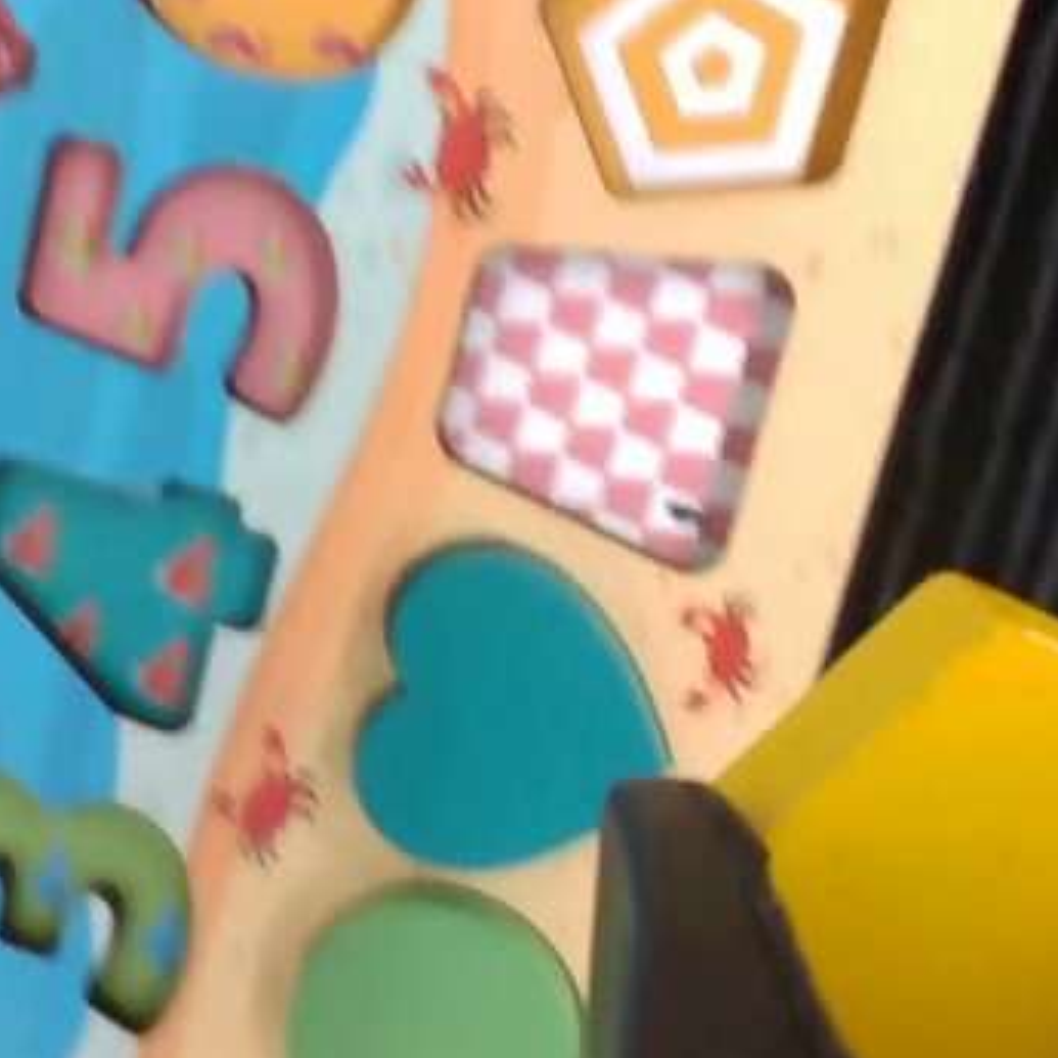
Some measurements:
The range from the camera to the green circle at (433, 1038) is 22.2 cm.
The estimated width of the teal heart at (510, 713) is 3.7 cm.
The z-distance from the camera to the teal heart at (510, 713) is 21.6 cm.
